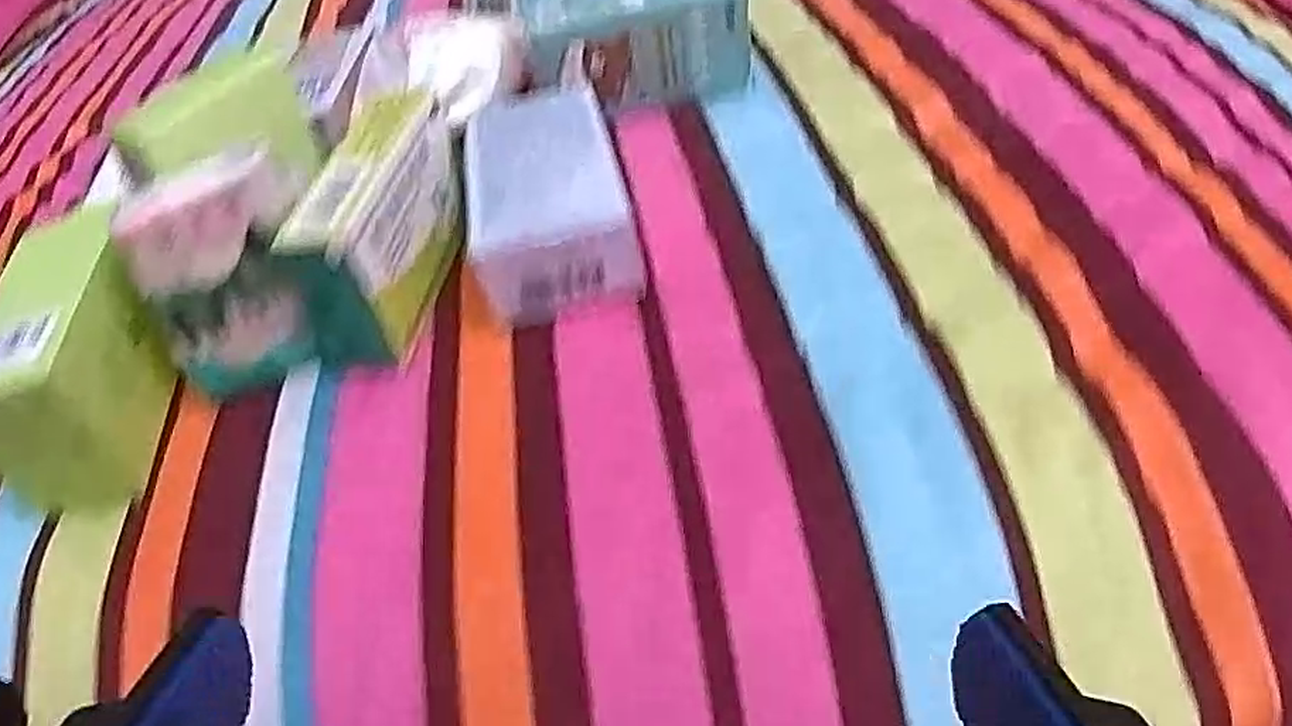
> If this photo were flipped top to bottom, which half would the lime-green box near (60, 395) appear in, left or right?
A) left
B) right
A) left
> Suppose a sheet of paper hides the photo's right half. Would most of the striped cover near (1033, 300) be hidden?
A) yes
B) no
A) yes
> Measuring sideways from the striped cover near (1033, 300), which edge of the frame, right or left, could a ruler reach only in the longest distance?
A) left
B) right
A) left
